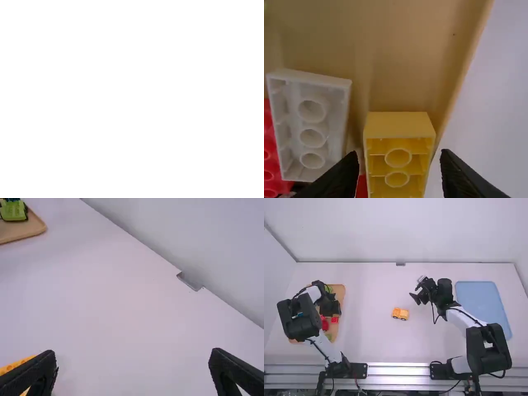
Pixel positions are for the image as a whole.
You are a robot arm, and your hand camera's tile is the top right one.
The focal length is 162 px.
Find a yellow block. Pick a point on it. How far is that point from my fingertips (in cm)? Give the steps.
Where the fingertips would meet: pixel (400, 159), depth ≈ 9.5 cm
Yellow block: pixel (399, 124), depth ≈ 7.6 cm
Forward = object depth - fingertip depth = 7.6 - 9.5 = -1.9 cm
Right of the fingertips ≈ 0.0 cm
Down from the fingertips ≈ -2.3 cm
Total distance = sqrt(forward^2 + right^2 + down^2) = sqrt((-1.9)^2 + 0.0^2 + (-2.3)^2) = 3.0 cm
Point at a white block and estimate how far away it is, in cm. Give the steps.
Pixel: (312, 124)
Edges: (273, 123), (344, 131)
Apparent span = sqrt((344 - 273)^2 + (131 - 123)^2) = 71 px
Actual span ≈ 3.4 cm
Depth = focal length * actual span / apparent span = 162 * 3.4 / 71 = 7.8 cm
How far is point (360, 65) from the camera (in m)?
0.08
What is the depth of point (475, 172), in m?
0.07
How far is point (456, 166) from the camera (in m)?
0.07
